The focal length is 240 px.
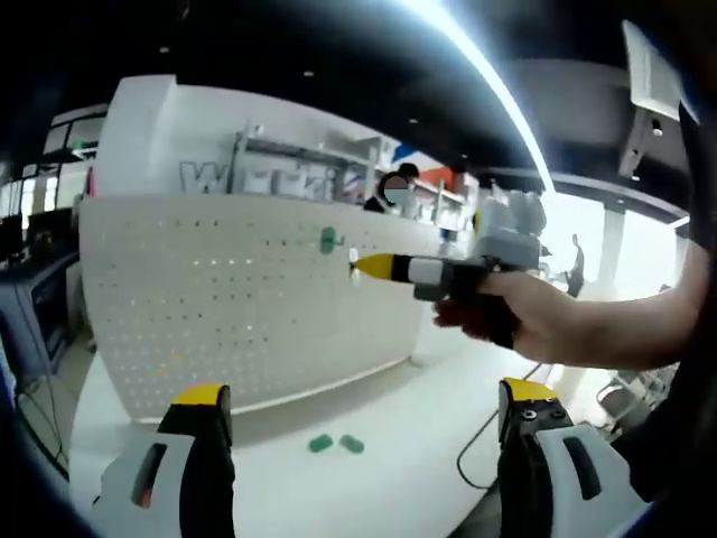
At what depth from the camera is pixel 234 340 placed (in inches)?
12.54

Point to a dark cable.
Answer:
[458, 461]

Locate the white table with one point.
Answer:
(392, 493)

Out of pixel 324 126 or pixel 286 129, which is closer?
pixel 286 129

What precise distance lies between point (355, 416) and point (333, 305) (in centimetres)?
22.2

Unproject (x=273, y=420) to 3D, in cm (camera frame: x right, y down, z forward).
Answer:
(-15.9, 26.5, 35.1)

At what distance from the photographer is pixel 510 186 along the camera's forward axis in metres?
4.658

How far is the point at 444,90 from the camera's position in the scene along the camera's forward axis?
207.0 cm

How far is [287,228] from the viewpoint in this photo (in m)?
0.332

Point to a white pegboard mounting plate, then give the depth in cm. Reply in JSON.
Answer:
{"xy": [225, 303], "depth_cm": 29.8}

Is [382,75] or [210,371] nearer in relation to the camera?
[210,371]

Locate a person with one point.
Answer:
(392, 191)

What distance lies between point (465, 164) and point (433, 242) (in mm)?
4471

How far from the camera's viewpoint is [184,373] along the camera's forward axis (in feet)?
0.884

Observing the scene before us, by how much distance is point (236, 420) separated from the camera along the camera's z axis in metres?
0.324

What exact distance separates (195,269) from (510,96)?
2.839 meters

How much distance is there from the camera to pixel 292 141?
2.031m

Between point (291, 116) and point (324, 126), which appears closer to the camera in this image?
point (291, 116)

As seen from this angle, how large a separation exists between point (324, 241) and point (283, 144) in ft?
7.042

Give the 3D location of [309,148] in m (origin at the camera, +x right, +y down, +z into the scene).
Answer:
(-0.532, -1.275, 2.152)

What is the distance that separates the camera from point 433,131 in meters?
3.077
